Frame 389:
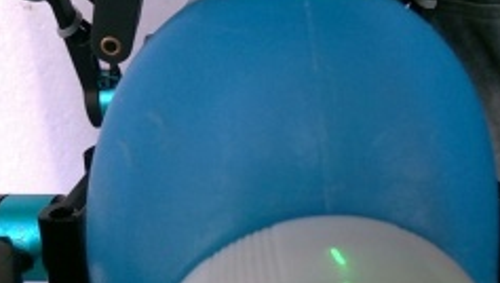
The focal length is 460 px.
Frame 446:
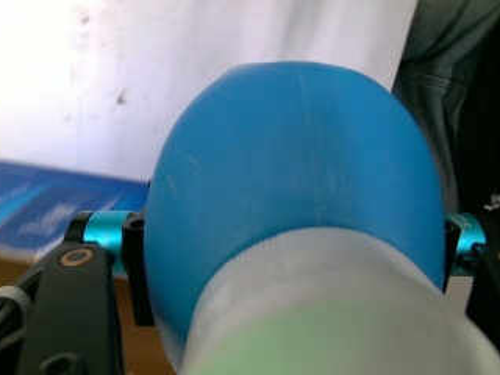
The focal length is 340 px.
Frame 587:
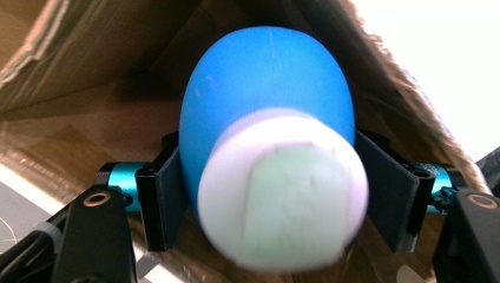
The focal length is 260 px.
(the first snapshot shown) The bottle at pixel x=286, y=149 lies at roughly 0.076 m from the camera.
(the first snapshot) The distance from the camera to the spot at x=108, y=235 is 0.082 m.
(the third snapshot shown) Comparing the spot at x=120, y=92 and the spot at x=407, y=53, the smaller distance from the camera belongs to the spot at x=120, y=92.
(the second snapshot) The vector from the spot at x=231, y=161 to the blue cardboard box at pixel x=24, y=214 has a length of 0.234 m.
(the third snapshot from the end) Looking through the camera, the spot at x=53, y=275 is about 0.090 m away.
